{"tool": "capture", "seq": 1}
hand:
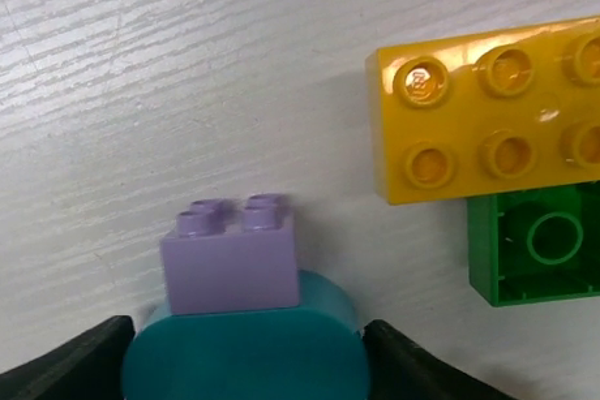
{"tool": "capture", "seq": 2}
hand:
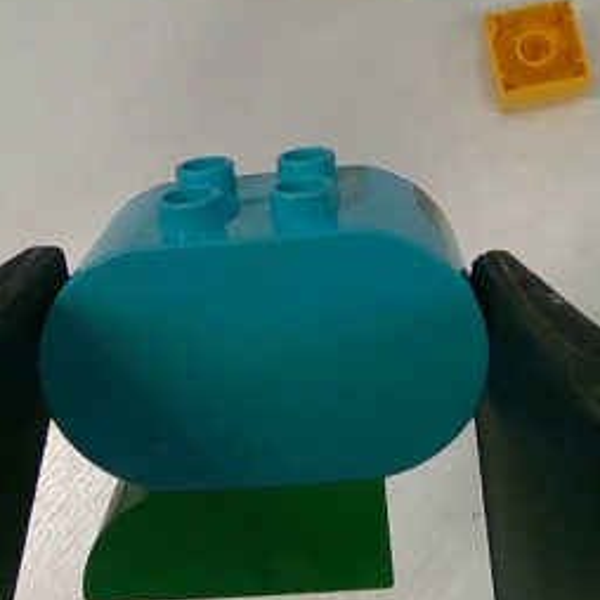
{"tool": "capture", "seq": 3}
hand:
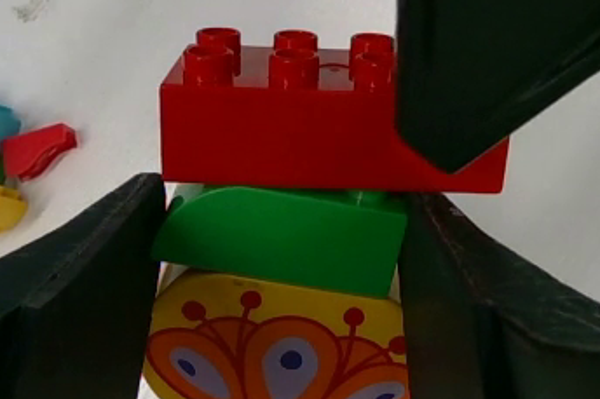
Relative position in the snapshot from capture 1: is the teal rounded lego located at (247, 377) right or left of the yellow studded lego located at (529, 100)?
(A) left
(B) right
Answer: (A)
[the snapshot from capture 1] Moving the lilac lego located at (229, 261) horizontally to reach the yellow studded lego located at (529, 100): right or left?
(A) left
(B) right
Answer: (B)
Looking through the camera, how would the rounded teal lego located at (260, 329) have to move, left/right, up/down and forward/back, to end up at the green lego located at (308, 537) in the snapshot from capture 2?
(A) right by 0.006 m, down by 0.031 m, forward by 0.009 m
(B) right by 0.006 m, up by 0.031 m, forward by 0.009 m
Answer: (A)
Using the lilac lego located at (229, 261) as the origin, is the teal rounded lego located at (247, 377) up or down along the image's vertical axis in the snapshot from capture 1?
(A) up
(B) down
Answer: (B)
